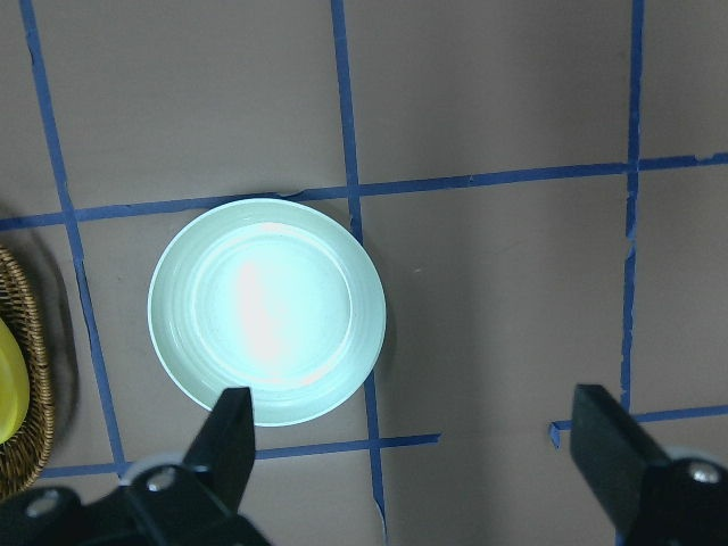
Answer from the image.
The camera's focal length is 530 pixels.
Prompt: So is the plate at pixel [266, 302] left of the fingers, or right of them?
Response: Left

Prompt: What is the depth gap between the gripper fingertips and the plate at pixel [266, 302], along the approach direction only? No need to be exact. Write numbers in words.
Response: Thirty centimetres

